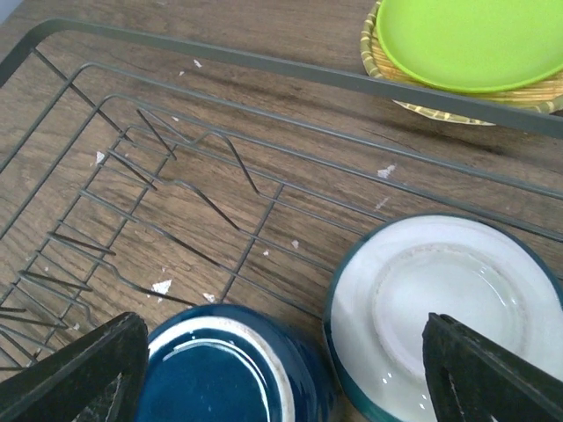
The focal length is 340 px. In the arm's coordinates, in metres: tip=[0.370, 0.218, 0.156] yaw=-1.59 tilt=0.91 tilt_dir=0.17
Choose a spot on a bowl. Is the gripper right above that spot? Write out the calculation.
Bowl: at (225, 362)
Where the gripper would land: (317, 349)
Gap right in the picture ≈ -0.031 m
Gap up in the picture ≈ -0.006 m
Picture right, in the arm's axes = (cos(yaw), sin(yaw)) = (cos(-1.59), sin(-1.59)) = (-0.019, -1.000)
Picture up, in the arm's axes = (-sin(yaw), cos(yaw)) = (1.000, -0.019)
Move = gap right · picture right + gap up · picture up = -0.031 · (-0.019, -1.000) + (-0.006) · (1.000, -0.019) = (-0.005, 0.031) m
Goal = tip + move = (0.370, 0.218) + (-0.005, 0.031) = (0.365, 0.249) m
Distance to move = √((-0.005)² + 0.031²) = 0.031 m
Lined up (within 0.02 m)? 0.031 ≥ 0.02, so no
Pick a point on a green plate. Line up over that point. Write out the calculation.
Green plate: at (460, 46)
Where the gripper would land: (317, 349)
Gap right in the picture ≈ 0.113 m
Gap up in the picture ≈ 0.222 m
Picture right, in the arm's axes = (cos(yaw), sin(yaw)) = (cos(-1.59), sin(-1.59)) = (-0.019, -1.000)
Picture up, in the arm's axes = (-sin(yaw), cos(yaw)) = (1.000, -0.019)
Move = gap right · picture right + gap up · picture up = 0.113 · (-0.019, -1.000) + 0.222 · (1.000, -0.019) = (0.220, -0.117) m
Goal = tip + move = (0.370, 0.218) + (0.220, -0.117) = (0.590, 0.101) m
Distance to move = √(0.220² + (-0.117)²) = 0.249 m
Lined up before the move (within 0.02 m)? 0.249 ≥ 0.02, so no
